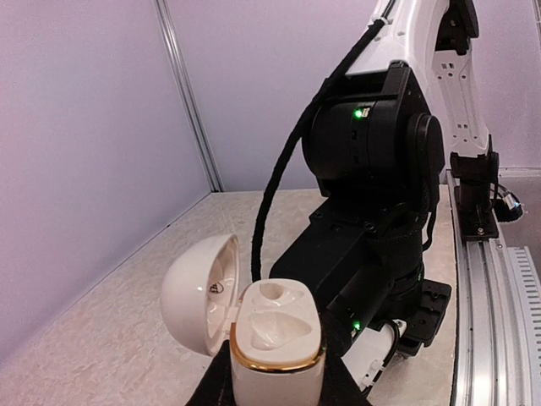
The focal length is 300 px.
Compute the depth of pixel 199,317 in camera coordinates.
8.1 centimeters
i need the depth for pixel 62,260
56.2 centimeters
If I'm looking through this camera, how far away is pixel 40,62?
49.2 centimeters
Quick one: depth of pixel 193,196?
95.2 centimeters
